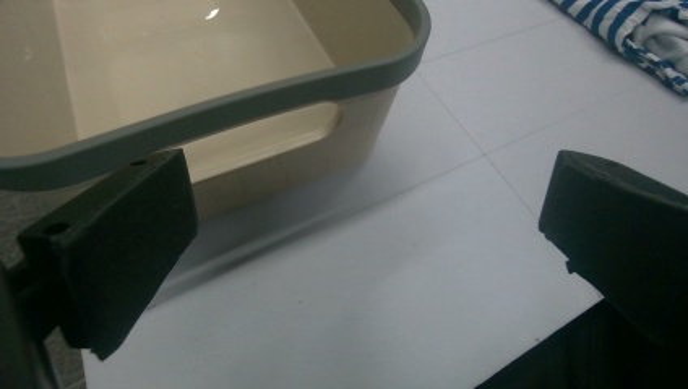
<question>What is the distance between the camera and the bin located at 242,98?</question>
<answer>12.8 cm</answer>
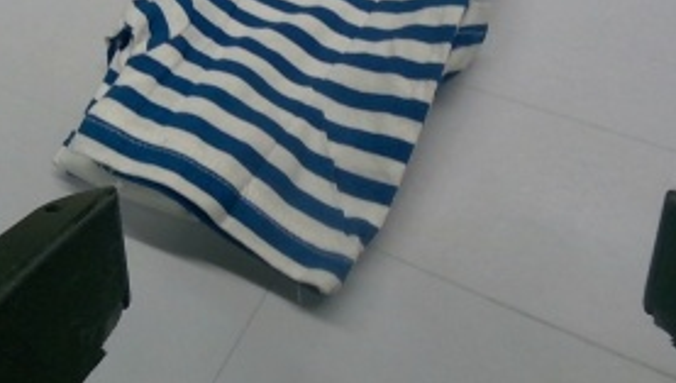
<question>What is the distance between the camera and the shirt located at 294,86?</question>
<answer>23.6 cm</answer>
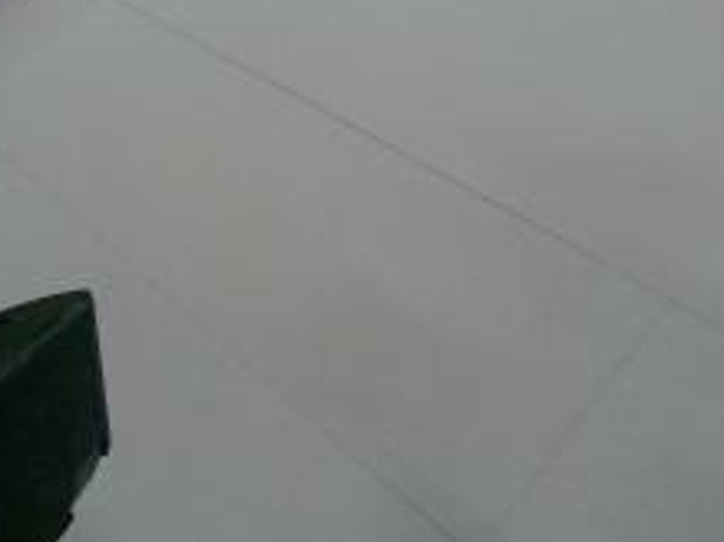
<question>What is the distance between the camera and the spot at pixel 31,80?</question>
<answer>33.2 cm</answer>
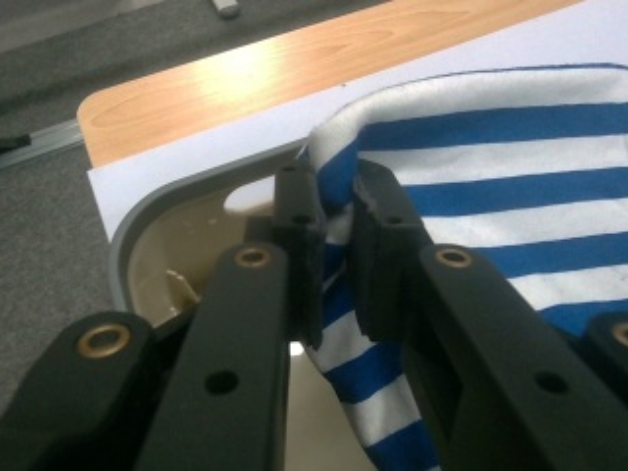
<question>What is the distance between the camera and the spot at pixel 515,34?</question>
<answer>37.9 cm</answer>
